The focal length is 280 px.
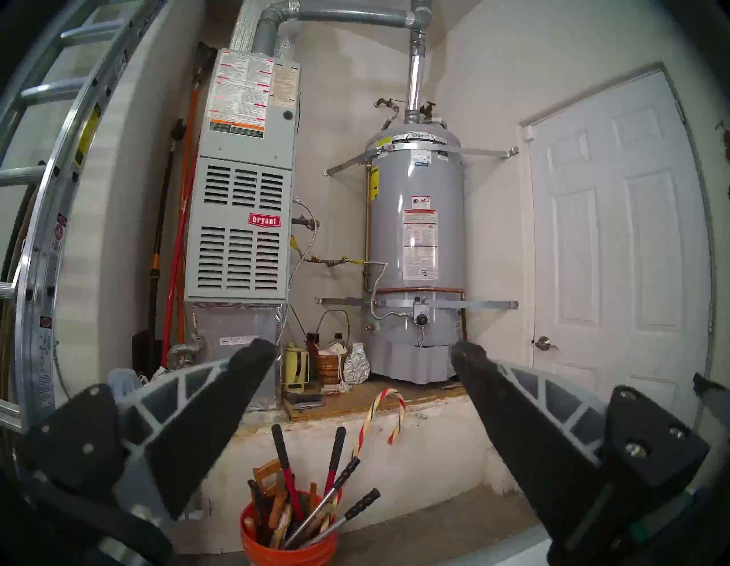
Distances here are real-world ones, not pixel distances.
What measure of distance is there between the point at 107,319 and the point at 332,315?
111.8 cm

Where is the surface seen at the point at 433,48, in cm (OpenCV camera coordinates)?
(61.9, -204.9, 214.6)

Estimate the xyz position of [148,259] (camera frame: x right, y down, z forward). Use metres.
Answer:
(-1.057, -0.111, 1.246)

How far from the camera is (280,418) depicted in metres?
1.046

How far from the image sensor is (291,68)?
41.26 inches

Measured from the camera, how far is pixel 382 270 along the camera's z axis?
1496 mm

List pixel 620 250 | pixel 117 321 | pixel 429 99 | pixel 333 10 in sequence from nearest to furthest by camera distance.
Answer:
pixel 117 321 < pixel 620 250 < pixel 333 10 < pixel 429 99

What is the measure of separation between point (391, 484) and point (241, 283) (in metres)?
1.103

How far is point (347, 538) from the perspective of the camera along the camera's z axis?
1.048 metres

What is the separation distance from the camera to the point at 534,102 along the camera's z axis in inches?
52.18

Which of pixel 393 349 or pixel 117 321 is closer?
pixel 117 321

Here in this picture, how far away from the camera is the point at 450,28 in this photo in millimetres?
1904

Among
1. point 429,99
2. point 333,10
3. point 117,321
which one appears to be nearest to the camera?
point 117,321

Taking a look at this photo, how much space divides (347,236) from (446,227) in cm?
71.7

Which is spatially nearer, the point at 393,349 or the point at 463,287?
the point at 393,349

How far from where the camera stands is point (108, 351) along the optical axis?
830 mm

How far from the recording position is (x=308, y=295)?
181.4 cm

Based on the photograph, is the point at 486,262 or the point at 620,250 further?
the point at 486,262

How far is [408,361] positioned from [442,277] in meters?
0.480

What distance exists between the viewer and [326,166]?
1896mm

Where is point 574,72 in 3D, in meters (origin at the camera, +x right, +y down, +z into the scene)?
(1.052, -1.043, 1.085)

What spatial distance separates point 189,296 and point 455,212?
1.373 meters

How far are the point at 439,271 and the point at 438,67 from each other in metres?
1.845
